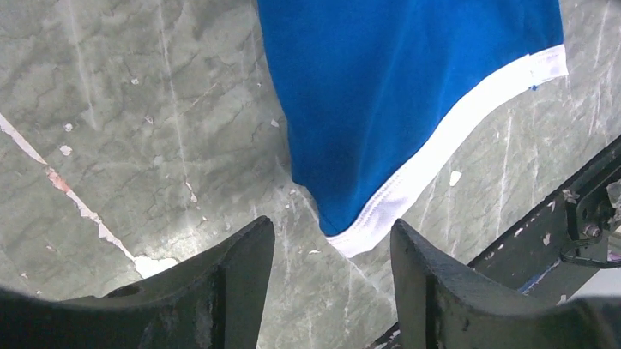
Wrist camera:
For alignment with the blue cloth at [385, 40], the direction of travel is right.
Projected onto the approach axis, the distance from the fingertips to the blue cloth at [385, 40] comes to three inches.
